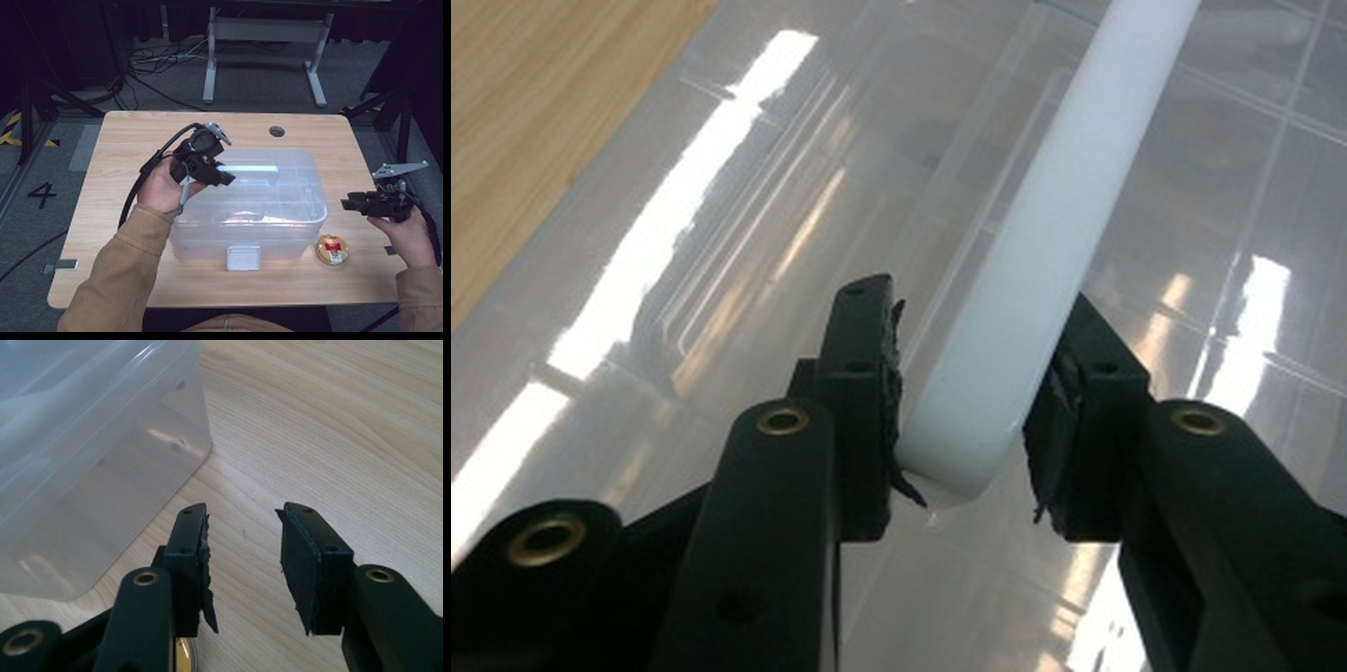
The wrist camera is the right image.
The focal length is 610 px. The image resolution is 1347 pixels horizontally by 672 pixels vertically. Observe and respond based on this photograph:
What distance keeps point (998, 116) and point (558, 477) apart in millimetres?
297

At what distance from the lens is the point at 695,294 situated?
0.310 meters

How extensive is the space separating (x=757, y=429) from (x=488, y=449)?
271 mm

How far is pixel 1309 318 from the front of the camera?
322mm

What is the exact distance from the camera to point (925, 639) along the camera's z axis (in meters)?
0.265

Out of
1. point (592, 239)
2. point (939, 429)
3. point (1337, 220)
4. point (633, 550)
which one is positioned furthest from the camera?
point (1337, 220)

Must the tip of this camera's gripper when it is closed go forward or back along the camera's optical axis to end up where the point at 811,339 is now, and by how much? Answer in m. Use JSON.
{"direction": "forward", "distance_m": 0.190}

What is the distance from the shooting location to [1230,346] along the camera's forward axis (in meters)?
0.314

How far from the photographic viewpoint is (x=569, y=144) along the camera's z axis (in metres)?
0.335

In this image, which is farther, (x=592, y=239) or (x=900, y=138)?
(x=900, y=138)

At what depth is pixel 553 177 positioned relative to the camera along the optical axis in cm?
32.7

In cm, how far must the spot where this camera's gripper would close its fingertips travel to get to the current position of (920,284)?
20.6

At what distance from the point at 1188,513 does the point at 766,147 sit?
32.2 cm

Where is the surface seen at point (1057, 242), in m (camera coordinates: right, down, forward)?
(0.025, -0.015, 0.095)

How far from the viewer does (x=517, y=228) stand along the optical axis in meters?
0.317

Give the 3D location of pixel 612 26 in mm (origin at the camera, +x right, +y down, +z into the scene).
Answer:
(-171, -184, 362)

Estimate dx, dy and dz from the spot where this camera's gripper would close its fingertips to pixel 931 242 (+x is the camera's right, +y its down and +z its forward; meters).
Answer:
(0.006, -0.058, 0.211)

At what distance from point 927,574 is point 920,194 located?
0.640ft

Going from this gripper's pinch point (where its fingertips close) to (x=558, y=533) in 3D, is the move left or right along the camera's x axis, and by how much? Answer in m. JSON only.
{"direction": "left", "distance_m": 0.046}

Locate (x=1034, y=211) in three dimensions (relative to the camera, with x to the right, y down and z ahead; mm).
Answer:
(22, -20, 97)

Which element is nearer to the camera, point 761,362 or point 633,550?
point 633,550

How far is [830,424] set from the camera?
0.076 meters

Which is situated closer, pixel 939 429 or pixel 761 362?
pixel 939 429

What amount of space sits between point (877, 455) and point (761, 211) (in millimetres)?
266

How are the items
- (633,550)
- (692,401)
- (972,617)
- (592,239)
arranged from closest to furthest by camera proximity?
(633,550) < (972,617) < (692,401) < (592,239)

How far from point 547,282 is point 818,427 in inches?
11.38

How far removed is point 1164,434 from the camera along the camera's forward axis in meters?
0.073
